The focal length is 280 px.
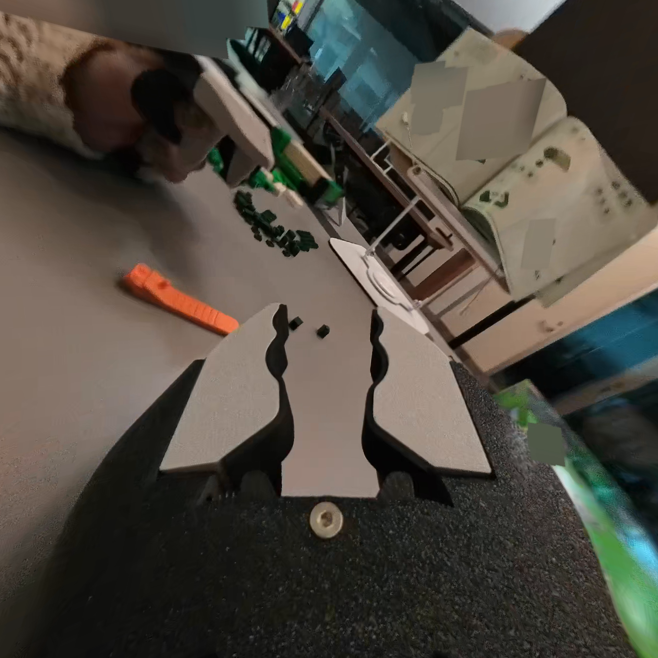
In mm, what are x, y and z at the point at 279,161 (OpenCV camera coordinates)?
(-30, -103, 169)

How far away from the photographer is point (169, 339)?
0.542ft

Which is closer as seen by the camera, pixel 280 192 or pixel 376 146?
pixel 280 192

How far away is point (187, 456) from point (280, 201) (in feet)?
1.437

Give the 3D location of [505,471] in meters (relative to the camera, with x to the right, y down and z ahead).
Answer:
(0.039, 0.032, 0.061)

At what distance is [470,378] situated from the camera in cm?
8.6

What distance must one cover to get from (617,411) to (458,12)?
4.729 m

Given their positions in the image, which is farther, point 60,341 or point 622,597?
point 622,597

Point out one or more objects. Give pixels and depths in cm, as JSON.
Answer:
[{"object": "orange brick separator", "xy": [178, 299], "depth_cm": 17.9}]

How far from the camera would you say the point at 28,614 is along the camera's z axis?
0.268 ft

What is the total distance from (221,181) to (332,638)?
0.396m

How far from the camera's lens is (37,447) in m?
0.103

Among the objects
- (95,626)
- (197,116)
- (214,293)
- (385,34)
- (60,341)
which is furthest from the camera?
(385,34)

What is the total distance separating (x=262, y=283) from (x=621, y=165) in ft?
1.619

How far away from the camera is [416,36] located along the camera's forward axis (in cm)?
363.8

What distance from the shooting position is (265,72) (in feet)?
8.890

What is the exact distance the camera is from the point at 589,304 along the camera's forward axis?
293.4cm

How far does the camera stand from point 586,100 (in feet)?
1.196
